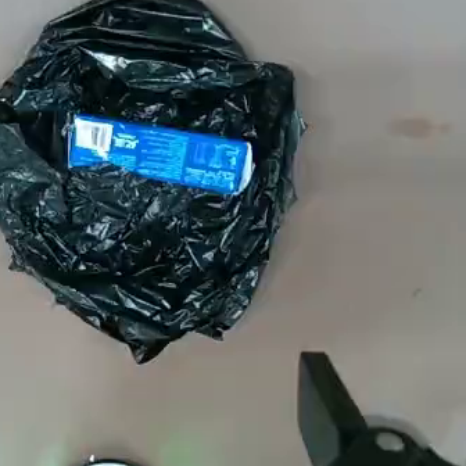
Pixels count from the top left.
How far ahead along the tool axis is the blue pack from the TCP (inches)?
15.1 inches.
